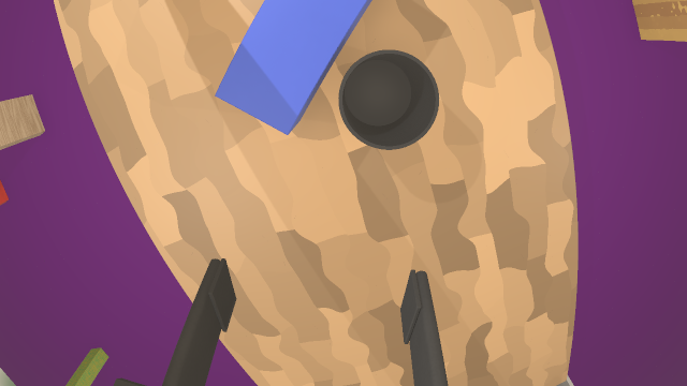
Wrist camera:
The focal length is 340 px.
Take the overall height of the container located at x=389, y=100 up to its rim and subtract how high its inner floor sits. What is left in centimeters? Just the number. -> 10.9
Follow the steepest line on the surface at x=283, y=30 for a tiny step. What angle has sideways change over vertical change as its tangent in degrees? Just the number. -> 90
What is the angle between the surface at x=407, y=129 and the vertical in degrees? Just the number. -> 1
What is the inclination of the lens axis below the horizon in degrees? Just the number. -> 69
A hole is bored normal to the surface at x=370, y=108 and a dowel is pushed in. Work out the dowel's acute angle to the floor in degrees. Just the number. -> 90
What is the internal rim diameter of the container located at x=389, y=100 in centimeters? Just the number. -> 9.1
